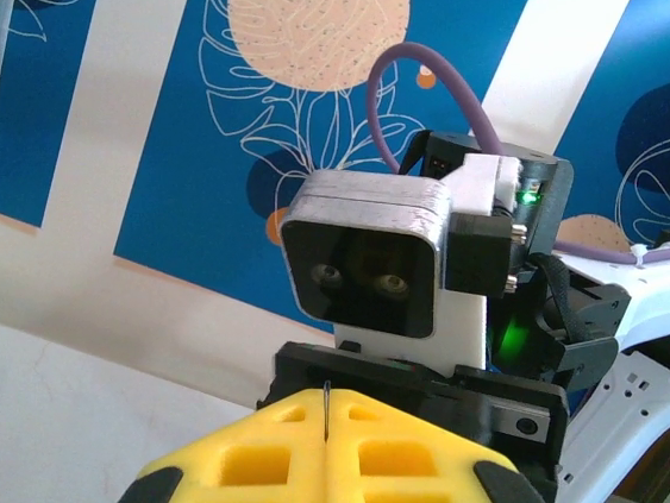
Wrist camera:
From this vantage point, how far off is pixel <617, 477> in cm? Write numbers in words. forty-one centimetres
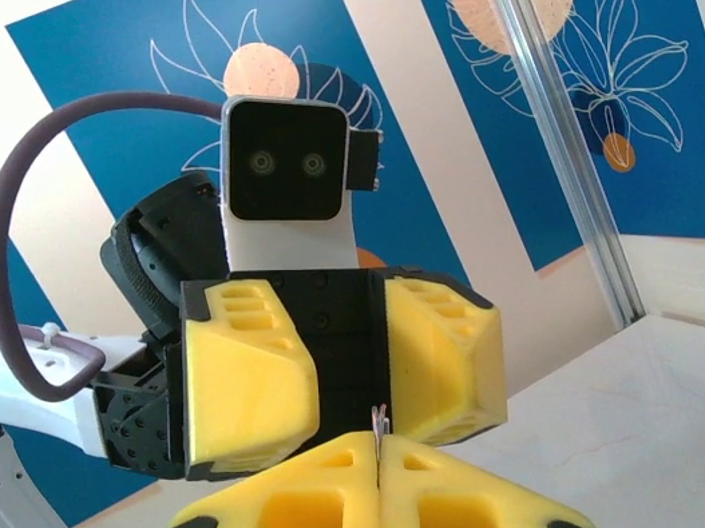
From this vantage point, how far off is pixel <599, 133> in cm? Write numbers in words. seventy-six centimetres
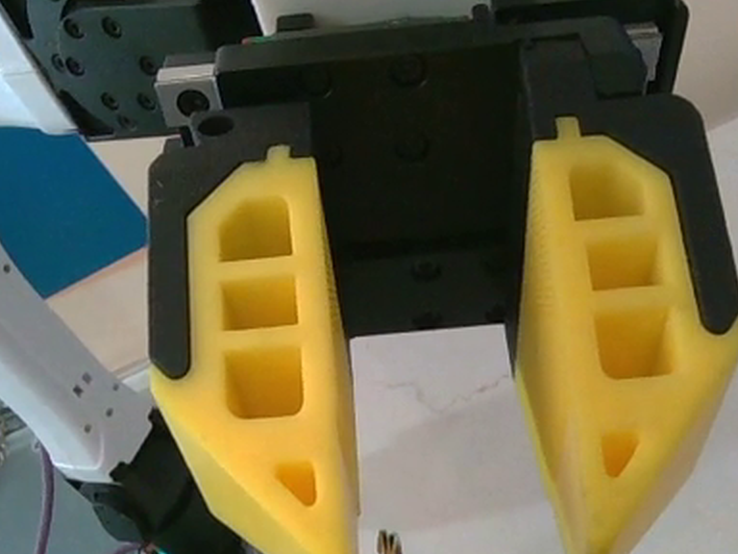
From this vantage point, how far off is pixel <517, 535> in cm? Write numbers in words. forty-nine centimetres
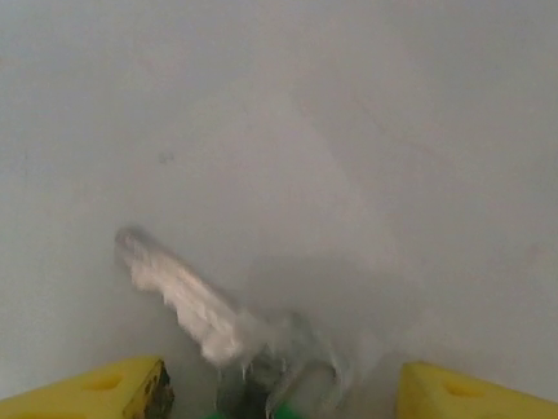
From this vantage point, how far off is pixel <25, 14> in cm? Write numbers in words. eleven centimetres
